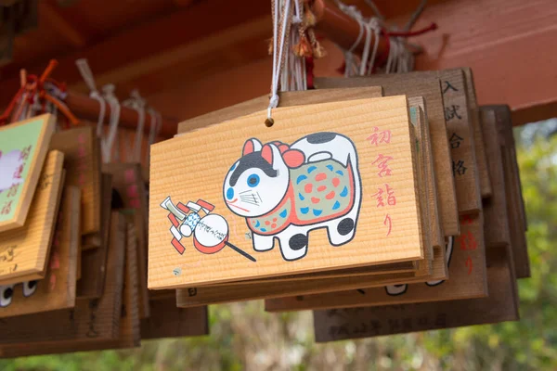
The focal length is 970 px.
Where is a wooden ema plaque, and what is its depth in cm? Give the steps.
Location: (284, 198)
Edge pixels: (150, 224), (412, 165)
Span in pixels = √((412 - 150)² + (224 - 165)²) = 269 px
Physical span ≈ 14.2 cm
Distance = focal length × physical span / span in pixels = 970 × 14.2 / 269 = 51.2 cm
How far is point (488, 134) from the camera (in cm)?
64.2
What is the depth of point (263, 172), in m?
0.519
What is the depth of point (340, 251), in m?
0.487
